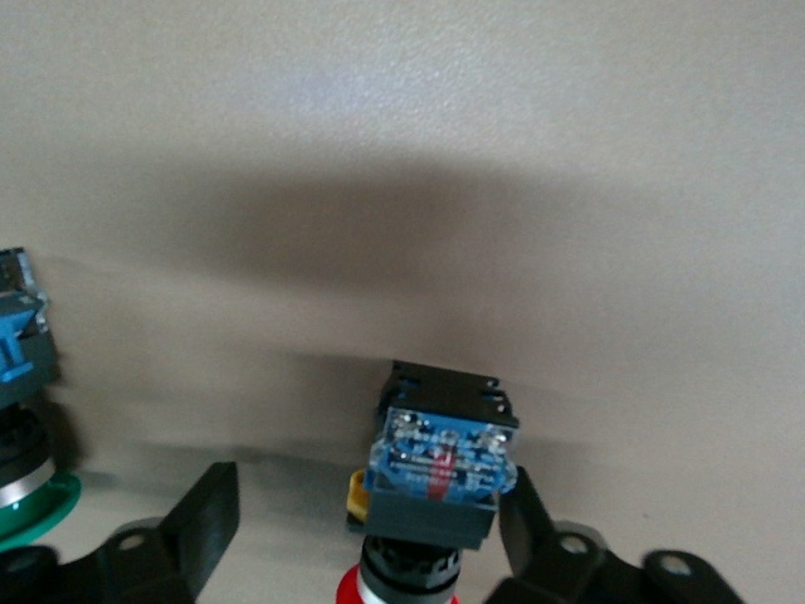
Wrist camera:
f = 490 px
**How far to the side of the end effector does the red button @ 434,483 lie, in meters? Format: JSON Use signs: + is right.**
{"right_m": 0.018}

